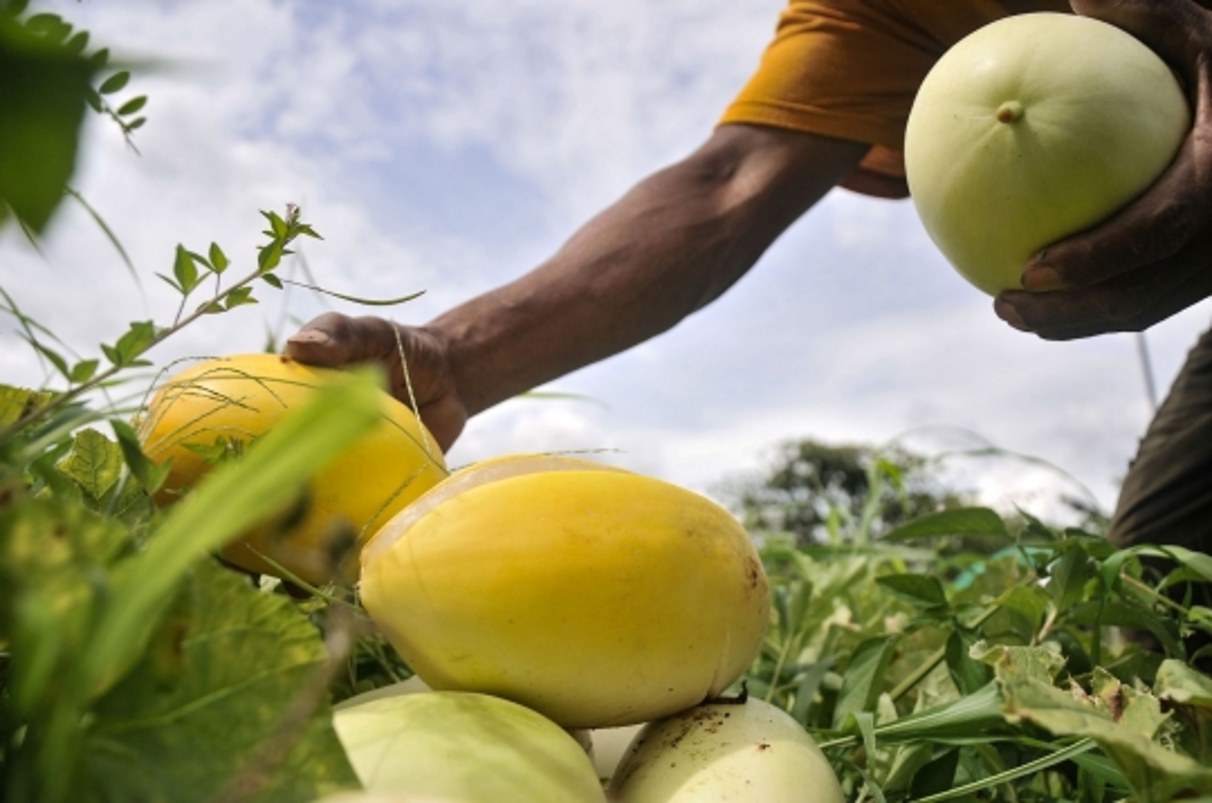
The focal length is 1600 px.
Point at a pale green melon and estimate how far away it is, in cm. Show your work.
Pixel: (1035, 137)
Edge pixels: (923, 223), (1152, 52)
Size in the image = √((1152 - 923)² + (223 - 52)²) = 286 px
Actual size ≈ 15.5 cm
Depth = focal length · actual size / size in the image = 1600 · 15.5 / 286 = 86.7 cm
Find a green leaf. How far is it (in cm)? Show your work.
Pixel: (227, 514)
Edge pixels: (79, 662), (373, 373)
Size in the image = √((373 - 79)² + (662 - 373)²) = 412 px
Actual size ≈ 12.5 cm
Depth = focal length · actual size / size in the image = 1600 · 12.5 / 412 = 48.5 cm
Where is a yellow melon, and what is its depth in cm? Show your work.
Pixel: (568, 591)
Edge pixels: (362, 568), (766, 613)
Size in the image = √((766 - 362)² + (613 - 568)²) = 406 px
Actual size ≈ 17.7 cm
Depth = focal length · actual size / size in the image = 1600 · 17.7 / 406 = 69.8 cm
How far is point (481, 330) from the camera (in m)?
1.16
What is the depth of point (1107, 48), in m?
0.88
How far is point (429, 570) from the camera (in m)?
0.69
